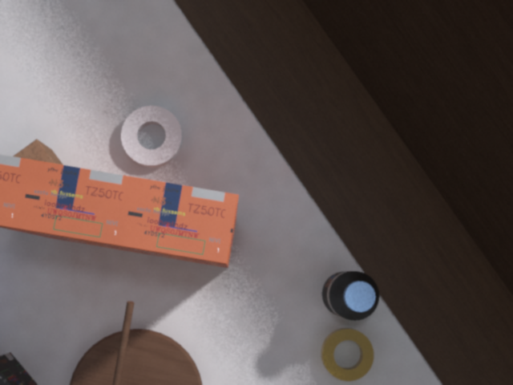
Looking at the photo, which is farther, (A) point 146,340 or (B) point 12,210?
(A) point 146,340

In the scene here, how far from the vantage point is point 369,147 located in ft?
5.842

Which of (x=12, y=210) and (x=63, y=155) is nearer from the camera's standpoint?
(x=12, y=210)

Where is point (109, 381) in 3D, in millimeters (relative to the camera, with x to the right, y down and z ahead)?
(-160, 206, 918)

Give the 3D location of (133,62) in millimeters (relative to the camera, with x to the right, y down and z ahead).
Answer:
(-141, -150, 968)

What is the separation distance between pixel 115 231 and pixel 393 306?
1.178 m

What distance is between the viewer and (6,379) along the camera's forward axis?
84.9 cm

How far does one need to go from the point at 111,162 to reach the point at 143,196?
305 mm

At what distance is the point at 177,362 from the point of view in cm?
92.2

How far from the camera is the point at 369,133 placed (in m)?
1.784

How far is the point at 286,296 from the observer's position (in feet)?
3.105

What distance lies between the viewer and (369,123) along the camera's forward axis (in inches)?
70.30

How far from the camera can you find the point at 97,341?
935 millimetres

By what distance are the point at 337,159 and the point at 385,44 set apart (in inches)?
13.31

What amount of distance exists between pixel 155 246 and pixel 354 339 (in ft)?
1.137

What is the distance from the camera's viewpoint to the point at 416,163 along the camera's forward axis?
1780 mm

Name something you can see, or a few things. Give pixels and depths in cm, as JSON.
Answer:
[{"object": "bottle", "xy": [350, 295], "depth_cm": 83.1}]

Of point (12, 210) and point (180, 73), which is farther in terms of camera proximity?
point (180, 73)
